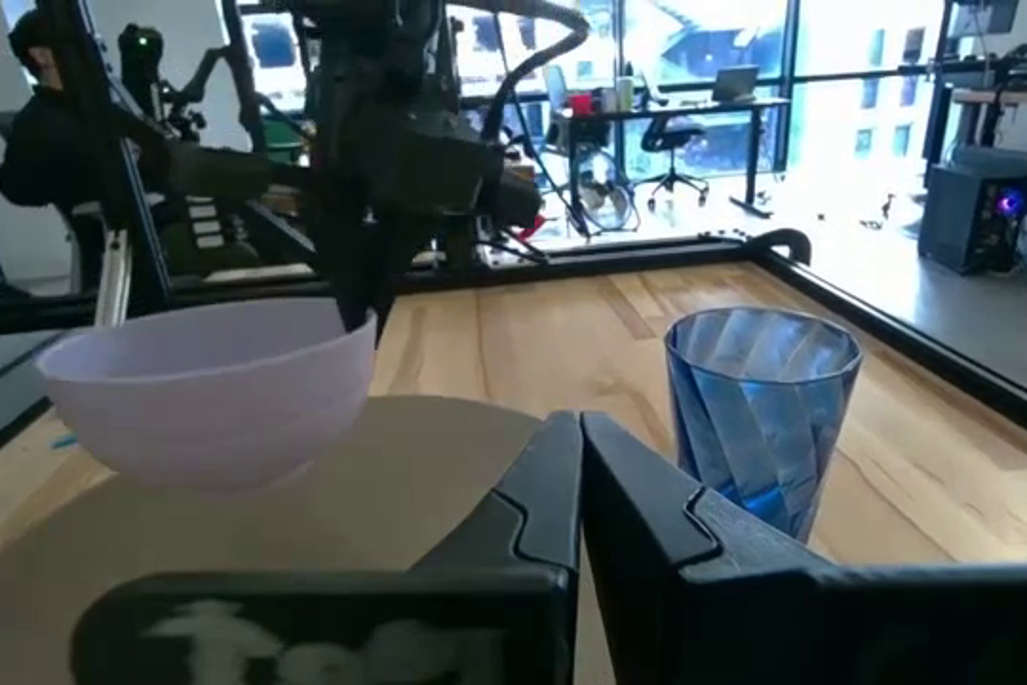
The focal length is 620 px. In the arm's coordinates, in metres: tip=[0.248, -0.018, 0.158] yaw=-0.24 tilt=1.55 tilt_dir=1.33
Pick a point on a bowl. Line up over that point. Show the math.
Bowl: at (177, 387)
Spot straight below the gripper: below the image
Error right in the image ~ -0.140 m
Error up in the image ~ 0.104 m
Image right, in the arm's axes = (cos(yaw), sin(yaw)) = (cos(-0.24), sin(-0.24)) = (0.971, -0.238)
Image up, in the arm's axes = (-sin(yaw), cos(yaw)) = (0.238, 0.971)
Move = error right * image right + error up * image up = -0.140 * (0.971, -0.238) + 0.104 * (0.238, 0.971) = (-0.111, 0.134) m
New position = tip + move = (0.248, -0.018) + (-0.111, 0.134) = (0.137, 0.116) m
Length of the move = sqrt((-0.111)**2 + 0.134**2) = 0.174 m
Lined up before moving (within 0.02 m)? 0.174 >= 0.02, so no
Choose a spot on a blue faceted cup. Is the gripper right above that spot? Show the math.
Blue faceted cup: at (765, 362)
Spot straight below the gripper: below the image
Error right in the image ~ 0.102 m
Error up in the image ~ 0.194 m
Image right, in the arm's axes = (cos(yaw), sin(yaw)) = (cos(-0.24), sin(-0.24)) = (0.971, -0.238)
Image up, in the arm's axes = (-sin(yaw), cos(yaw)) = (0.238, 0.971)
Move = error right * image right + error up * image up = 0.102 * (0.971, -0.238) + 0.194 * (0.238, 0.971) = (0.145, 0.164) m
New position = tip + move = (0.248, -0.018) + (0.145, 0.164) = (0.393, 0.146) m
Length of the move = sqrt(0.145**2 + 0.164**2) = 0.219 m
Lined up (within 0.02 m)? 0.219 >= 0.02, so no
